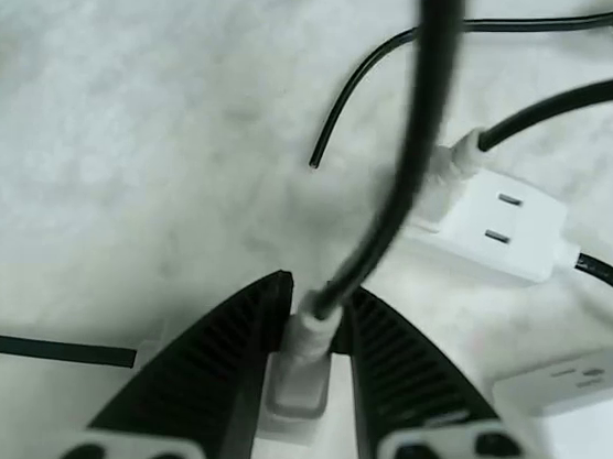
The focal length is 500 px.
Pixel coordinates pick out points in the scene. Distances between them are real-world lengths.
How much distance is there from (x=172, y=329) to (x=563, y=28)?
167 mm

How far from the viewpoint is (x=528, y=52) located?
0.17 meters

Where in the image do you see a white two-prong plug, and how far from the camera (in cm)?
(299,374), 12.0 cm

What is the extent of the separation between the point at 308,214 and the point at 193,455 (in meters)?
0.10

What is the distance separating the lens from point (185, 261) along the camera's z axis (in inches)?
6.21

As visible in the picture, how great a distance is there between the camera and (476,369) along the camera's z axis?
5.71 inches

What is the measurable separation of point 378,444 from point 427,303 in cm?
7.5

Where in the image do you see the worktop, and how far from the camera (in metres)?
(138, 108), 0.173 metres

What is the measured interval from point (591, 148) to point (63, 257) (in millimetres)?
174

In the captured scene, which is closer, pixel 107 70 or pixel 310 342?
pixel 310 342

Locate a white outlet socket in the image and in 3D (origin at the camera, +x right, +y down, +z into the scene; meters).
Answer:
[501, 227], at (0.055, -0.001, 0.138)

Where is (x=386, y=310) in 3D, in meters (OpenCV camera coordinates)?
(0.019, 0.020, 0.120)

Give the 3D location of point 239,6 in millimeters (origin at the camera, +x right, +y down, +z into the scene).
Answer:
(-24, -81, 183)

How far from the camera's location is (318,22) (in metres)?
0.18

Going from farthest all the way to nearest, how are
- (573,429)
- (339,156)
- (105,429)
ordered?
(339,156) > (573,429) > (105,429)

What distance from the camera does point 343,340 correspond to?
12.0cm

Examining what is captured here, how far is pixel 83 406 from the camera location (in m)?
0.15

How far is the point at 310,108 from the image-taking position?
17.1 centimetres

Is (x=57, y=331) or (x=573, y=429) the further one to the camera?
(x=57, y=331)

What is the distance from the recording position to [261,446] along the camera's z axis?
14.3 cm
